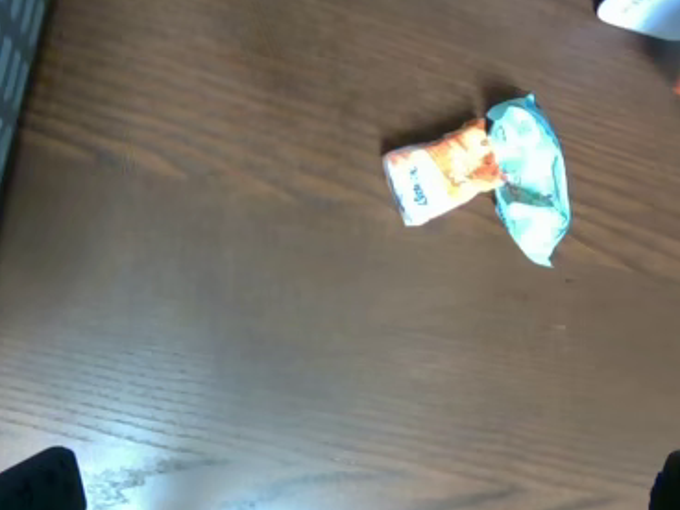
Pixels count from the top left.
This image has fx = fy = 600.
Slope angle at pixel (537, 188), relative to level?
36 degrees

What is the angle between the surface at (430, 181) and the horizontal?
11 degrees

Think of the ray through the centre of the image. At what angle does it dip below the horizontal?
80 degrees

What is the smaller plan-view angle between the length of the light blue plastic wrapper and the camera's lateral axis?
74 degrees

